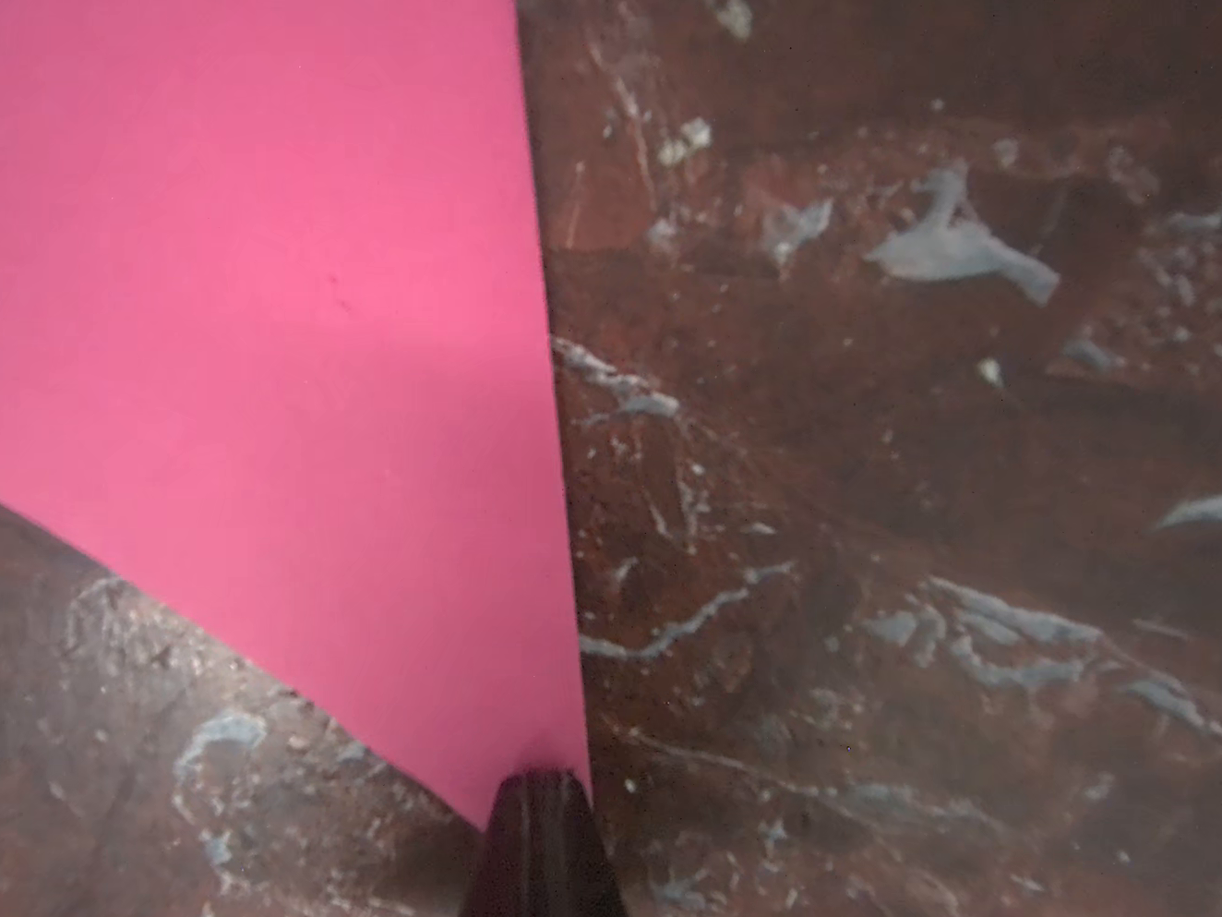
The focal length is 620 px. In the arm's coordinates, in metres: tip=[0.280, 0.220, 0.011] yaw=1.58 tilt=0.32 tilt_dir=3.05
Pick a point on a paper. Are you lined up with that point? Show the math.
Paper: pixel (99, 182)
Where the gripper would land: (538, 797)
Gap right in the image ≈ -0.057 m
Gap up in the image ≈ 0.085 m
Image right, in the arm's axes = (cos(yaw), sin(yaw)) = (cos(1.58), sin(1.58)) = (-0.009, 1.000)
Image up, in the arm's axes = (-sin(yaw), cos(yaw)) = (-1.000, -0.009)
Move = gap right * image right + gap up * image up = -0.057 * (-0.009, 1.000) + 0.085 * (-1.000, -0.009) = (-0.084, -0.058) m
Target = tip + move = (0.280, 0.220) + (-0.084, -0.058) = (0.196, 0.162) m
Distance to move = sqrt((-0.084)^2 + (-0.058)^2) = 0.102 m
Lined up (within 0.02 m)? 0.102 >= 0.02, so no
